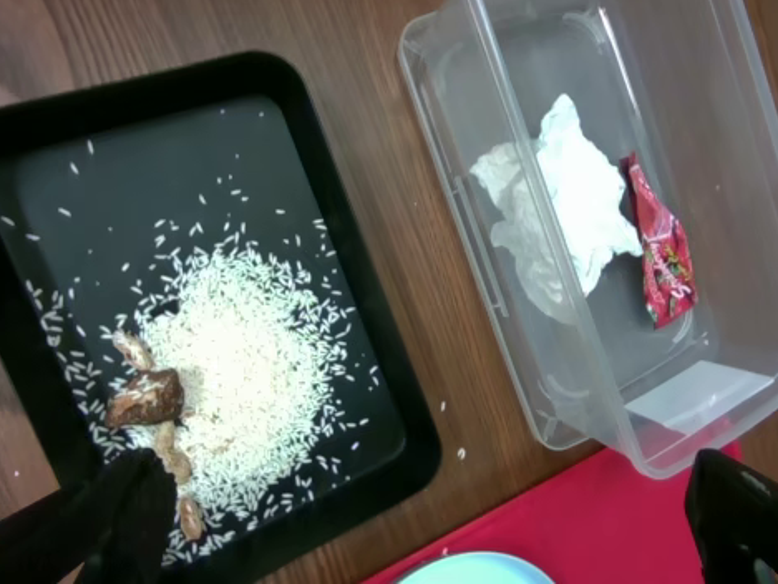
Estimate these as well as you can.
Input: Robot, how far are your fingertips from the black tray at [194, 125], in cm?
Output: 29.4 centimetres.
